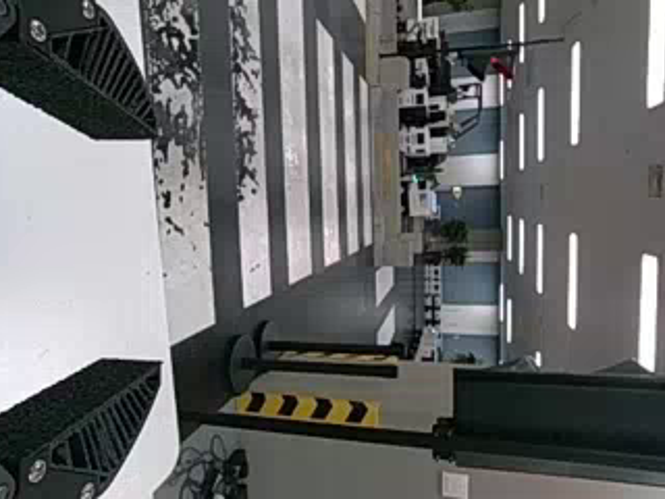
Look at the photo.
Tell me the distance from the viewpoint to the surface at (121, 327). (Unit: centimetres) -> 59.6 centimetres
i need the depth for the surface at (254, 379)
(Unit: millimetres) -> 2645 millimetres
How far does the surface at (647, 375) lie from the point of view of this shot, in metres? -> 1.476 metres
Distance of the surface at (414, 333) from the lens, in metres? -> 12.483 metres
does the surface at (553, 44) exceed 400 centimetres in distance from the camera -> Yes
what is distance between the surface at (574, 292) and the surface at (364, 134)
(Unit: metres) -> 3.393 metres
